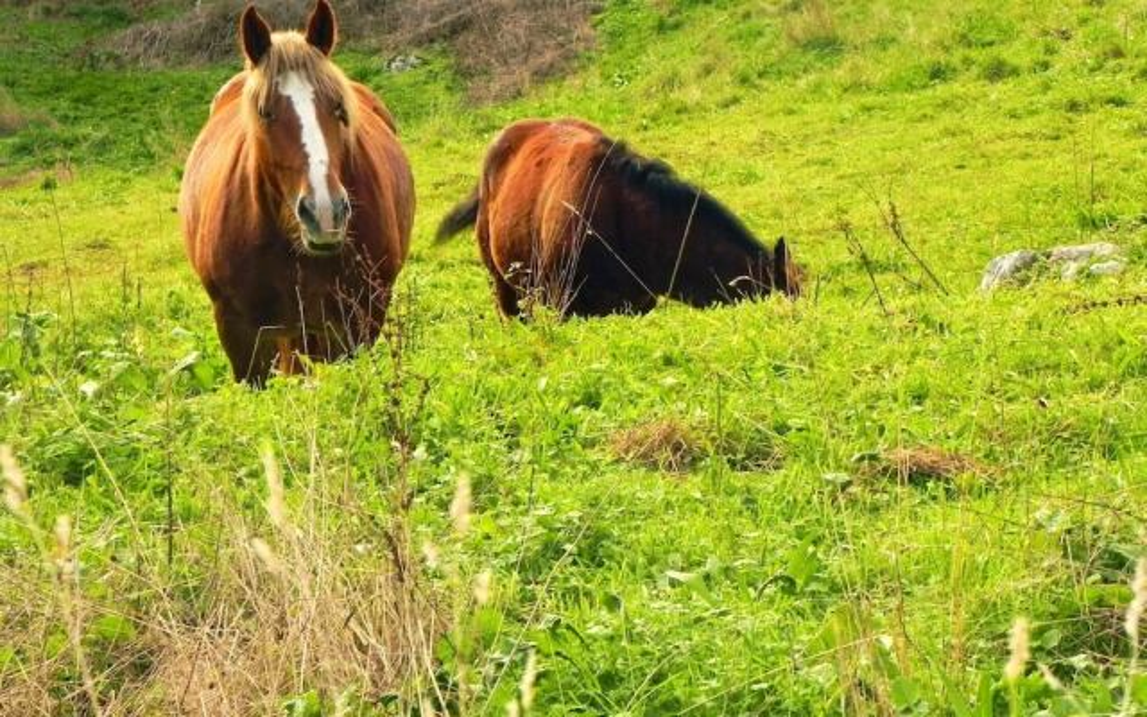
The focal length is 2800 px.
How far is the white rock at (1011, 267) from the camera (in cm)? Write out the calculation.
Edges: (981, 279), (1041, 256)
Real size ≈ 40.4 cm
Apparent size = √((1041 - 981)² + (279 - 256)²) = 64 px
Distance from the camera = focal length × real size / apparent size = 2800 × 40.4 / 64 = 1767.5 cm
